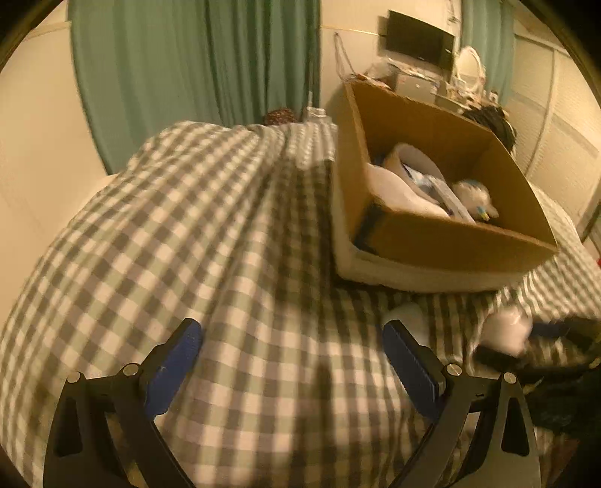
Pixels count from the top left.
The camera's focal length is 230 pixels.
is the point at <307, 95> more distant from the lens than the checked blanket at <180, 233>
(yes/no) Yes
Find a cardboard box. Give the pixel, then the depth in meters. <443, 240>, 0.118 m
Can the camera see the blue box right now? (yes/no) No
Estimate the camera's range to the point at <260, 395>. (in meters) Around 0.102 m
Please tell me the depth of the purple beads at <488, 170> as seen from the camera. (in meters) I don't see any purple beads in this image.
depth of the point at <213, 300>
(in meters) Around 0.139 m
